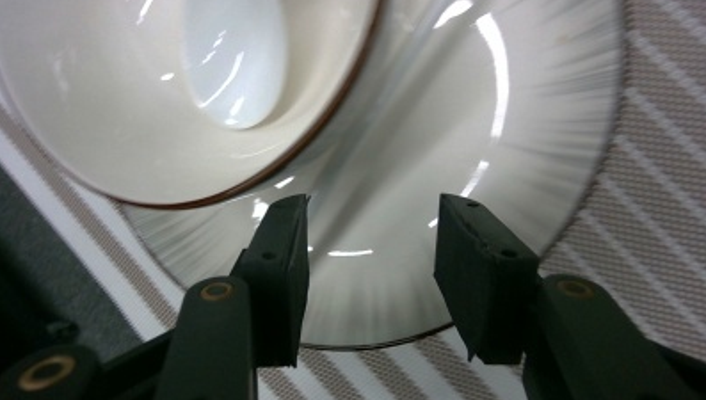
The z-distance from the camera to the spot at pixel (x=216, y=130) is 14cm.
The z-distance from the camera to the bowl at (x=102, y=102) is 12cm.
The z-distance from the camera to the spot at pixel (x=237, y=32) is 13cm.
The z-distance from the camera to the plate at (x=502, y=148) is 14cm.
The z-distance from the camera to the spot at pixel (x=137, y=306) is 20cm.
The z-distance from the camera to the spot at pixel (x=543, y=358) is 7cm.
